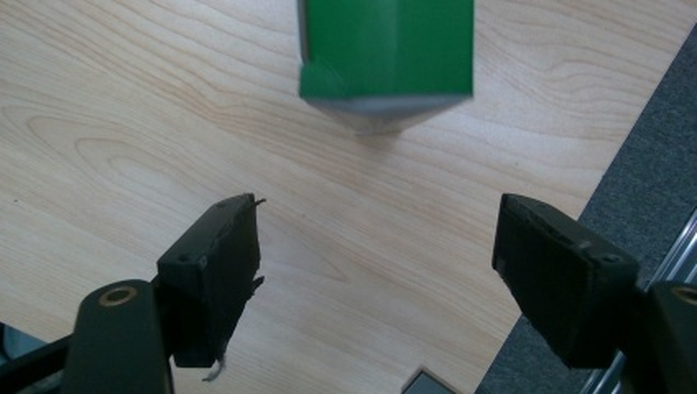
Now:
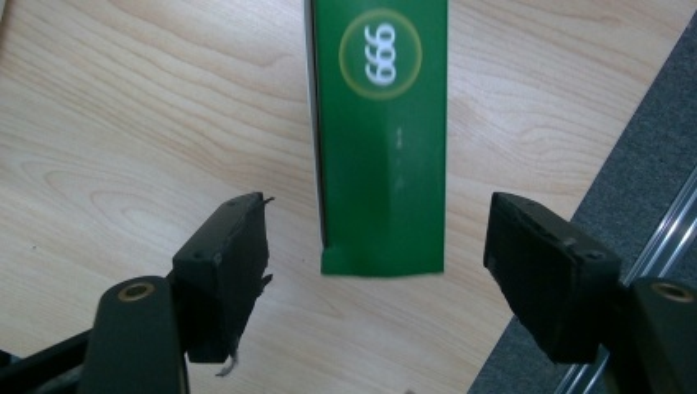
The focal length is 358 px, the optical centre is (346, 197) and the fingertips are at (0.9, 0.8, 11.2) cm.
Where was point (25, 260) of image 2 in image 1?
[6, 214]
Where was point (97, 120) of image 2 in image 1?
[82, 59]
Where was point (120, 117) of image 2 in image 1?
[106, 55]
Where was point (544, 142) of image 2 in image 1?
[578, 78]
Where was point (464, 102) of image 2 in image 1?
[484, 34]
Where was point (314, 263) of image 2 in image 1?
[317, 218]
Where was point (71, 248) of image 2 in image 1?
[54, 202]
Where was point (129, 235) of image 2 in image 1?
[115, 187]
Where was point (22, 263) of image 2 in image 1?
[2, 218]
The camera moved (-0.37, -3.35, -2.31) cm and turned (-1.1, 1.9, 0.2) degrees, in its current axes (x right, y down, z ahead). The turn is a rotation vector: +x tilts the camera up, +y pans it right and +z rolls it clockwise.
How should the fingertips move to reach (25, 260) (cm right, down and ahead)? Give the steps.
In image 1: (6, 214)
Lens distortion: small
With the camera's turn undone = (6, 214) rotated by (1.1, -1.9, -0.2) degrees = (-17, 209)
Parallax in y = 209 - 260 = -51 px
Pixels from centre = 209 - 197 = 12 px
Depth = (focal length * move down - pixels from centre * move ahead) / parallax = (358 * (-3.35) - 12 * (-2.31)) / (-51) = (-1199.3 - (-27.72)) / (-51) = -1171.58 / (-51) = 23.0 cm
Right of the camera ~ -20.9 cm
Down from the camera ~ 4.0 cm
Offset = (right, down, depth) - fingertips = (-20.9, 4.0, 23.0) - (0.9, 0.8, 11.2) = (-21.8, 3.2, 11.8) cm
Between the fingers? no
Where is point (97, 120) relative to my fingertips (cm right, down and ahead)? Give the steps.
In image 1: (82, 59)
Lens distortion: small
With the camera's turn undone = (82, 59) rotated by (1.1, -1.9, -0.2) degrees = (61, 48)
Parallax in y = 48 - 120 = -72 px
Pixels from centre = 48 - 197 = -149 px
Depth = (focal length * move down - pixels from centre * move ahead) / parallax = (358 * (-3.35) - (-149) * (-2.31)) / (-72) = (-1199.3 - 344.19) / (-72) = -1543.49 / (-72) = 21.4 cm
Right of the camera ~ -15.1 cm
Down from the camera ~ -4.7 cm
Offset = (right, down, depth) - fingertips = (-15.1, -4.7, 21.4) - (0.9, 0.8, 11.2) = (-16.0, -5.5, 10.2) cm
Between the fingers? no
